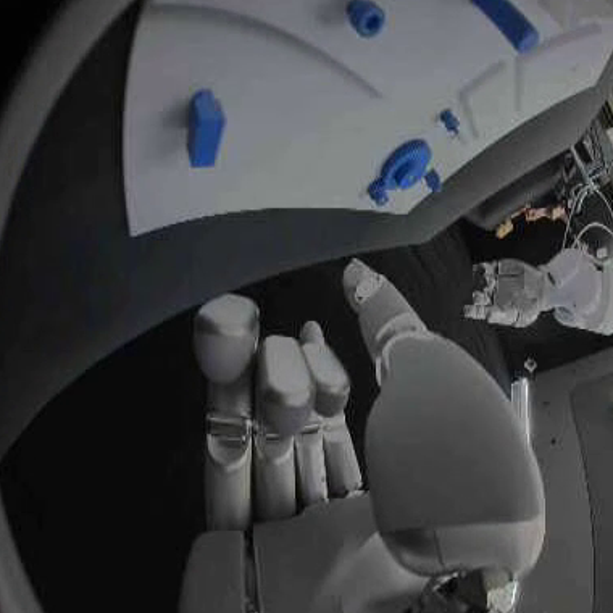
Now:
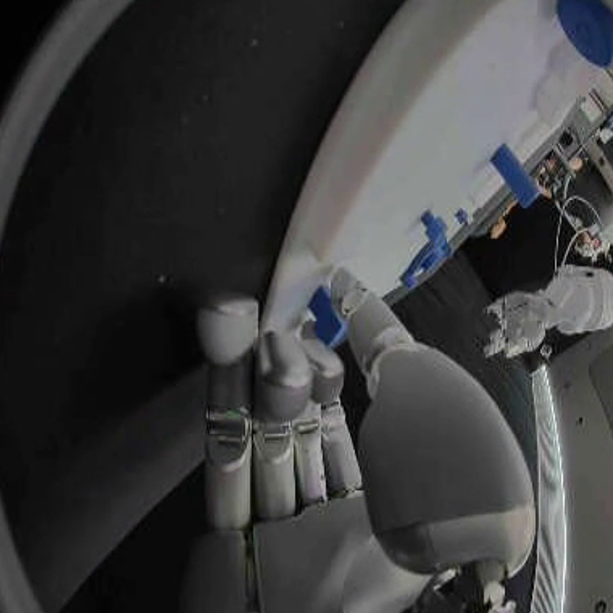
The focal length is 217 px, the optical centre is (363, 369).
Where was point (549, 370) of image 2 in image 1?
[530, 385]
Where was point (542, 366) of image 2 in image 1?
[524, 379]
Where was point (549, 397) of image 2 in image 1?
[526, 412]
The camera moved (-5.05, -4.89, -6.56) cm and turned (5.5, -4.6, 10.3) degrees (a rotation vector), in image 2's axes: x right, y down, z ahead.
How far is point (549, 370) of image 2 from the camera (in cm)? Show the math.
Same point in image 1: (530, 385)
Lens distortion: too large to triangulate
Estimated depth ≈ 223.2 cm
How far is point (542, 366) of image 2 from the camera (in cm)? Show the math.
Same point in image 1: (524, 379)
Lens distortion: too large to triangulate
Estimated depth ≈ 239.5 cm
